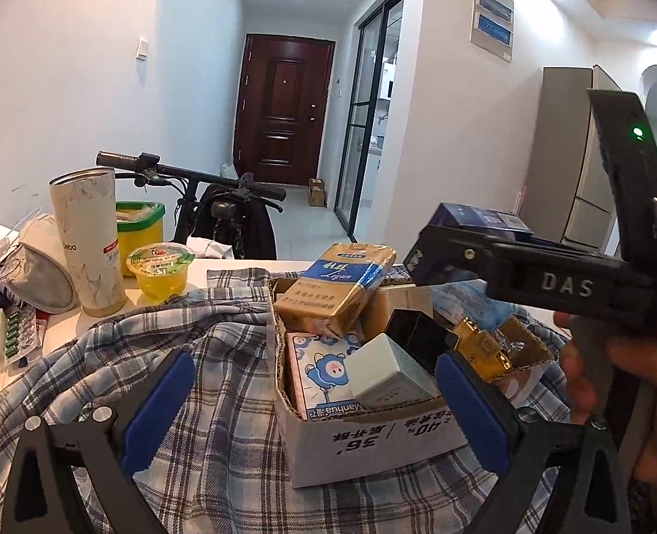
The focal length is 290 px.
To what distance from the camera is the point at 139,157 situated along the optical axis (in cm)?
51.3

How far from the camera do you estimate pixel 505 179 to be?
151.8cm

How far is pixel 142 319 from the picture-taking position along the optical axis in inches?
9.71

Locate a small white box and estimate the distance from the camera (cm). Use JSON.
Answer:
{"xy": [387, 374], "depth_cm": 13.0}

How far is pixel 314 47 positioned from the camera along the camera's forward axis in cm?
308.3

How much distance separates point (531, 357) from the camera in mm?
198

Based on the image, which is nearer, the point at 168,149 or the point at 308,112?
the point at 168,149

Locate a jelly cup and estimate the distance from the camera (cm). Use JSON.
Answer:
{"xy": [158, 270], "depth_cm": 28.9}

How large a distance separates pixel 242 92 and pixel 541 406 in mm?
4117

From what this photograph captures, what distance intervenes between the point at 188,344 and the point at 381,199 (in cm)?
155.6

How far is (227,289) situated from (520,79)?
196.5 cm

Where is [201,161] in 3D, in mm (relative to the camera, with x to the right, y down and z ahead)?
(-1044, -876, 2155)

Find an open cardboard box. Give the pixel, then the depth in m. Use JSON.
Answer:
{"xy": [363, 441], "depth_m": 0.144}

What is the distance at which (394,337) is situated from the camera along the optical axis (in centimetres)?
17.4

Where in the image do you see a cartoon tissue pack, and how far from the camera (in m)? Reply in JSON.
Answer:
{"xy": [310, 370], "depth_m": 0.165}

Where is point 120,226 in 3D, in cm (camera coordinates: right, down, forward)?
(-27.0, -5.3, 30.7)

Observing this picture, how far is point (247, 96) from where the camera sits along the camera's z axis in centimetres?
328.5

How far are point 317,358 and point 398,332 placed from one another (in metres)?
0.052

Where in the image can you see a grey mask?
(39, 270)

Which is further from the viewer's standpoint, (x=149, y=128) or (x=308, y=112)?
(x=308, y=112)

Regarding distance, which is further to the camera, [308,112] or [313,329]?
[308,112]

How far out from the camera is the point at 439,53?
1146 mm

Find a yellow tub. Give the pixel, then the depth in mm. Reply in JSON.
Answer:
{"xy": [139, 227], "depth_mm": 323}
